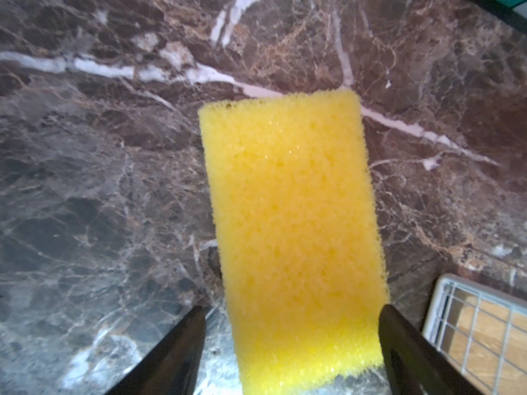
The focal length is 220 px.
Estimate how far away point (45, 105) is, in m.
0.095
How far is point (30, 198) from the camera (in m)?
0.094
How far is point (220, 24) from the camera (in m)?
0.107
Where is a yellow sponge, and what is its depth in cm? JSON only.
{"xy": [303, 270], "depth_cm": 9.2}
